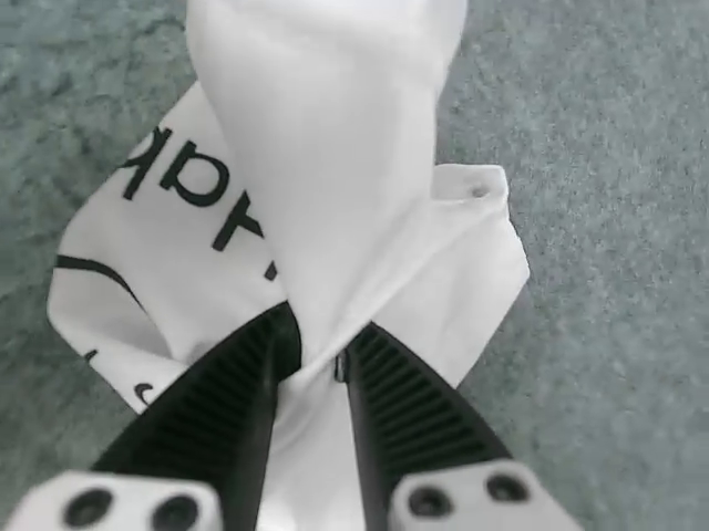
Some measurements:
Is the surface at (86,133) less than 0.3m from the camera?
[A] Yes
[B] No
[A]
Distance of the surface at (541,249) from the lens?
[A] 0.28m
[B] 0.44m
[A]
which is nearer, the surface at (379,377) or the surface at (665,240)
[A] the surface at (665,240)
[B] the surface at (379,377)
[B]
